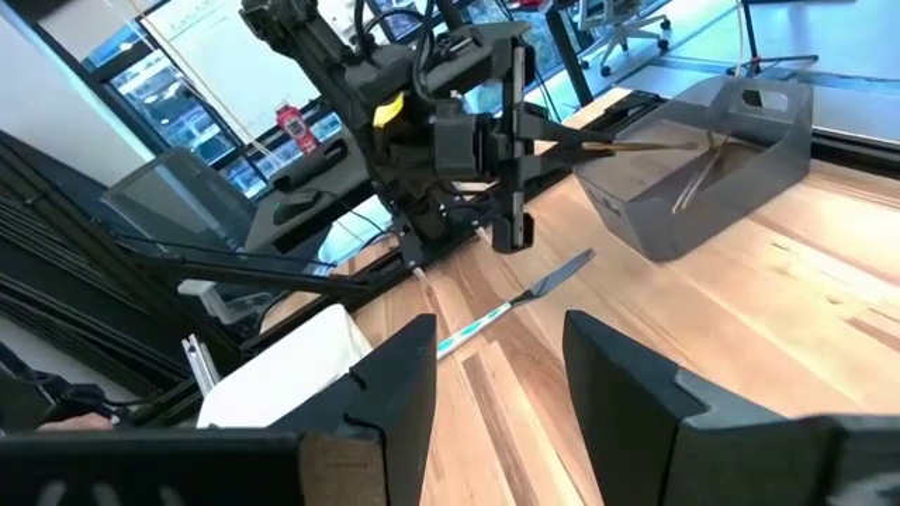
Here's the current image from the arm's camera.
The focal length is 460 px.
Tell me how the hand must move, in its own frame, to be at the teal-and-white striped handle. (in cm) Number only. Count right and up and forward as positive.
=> [-1.3, -21.3, 34.8]
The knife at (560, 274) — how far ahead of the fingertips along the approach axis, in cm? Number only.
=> 37.3
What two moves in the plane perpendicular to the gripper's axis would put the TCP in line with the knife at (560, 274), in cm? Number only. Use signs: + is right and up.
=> [10.1, -14.5]
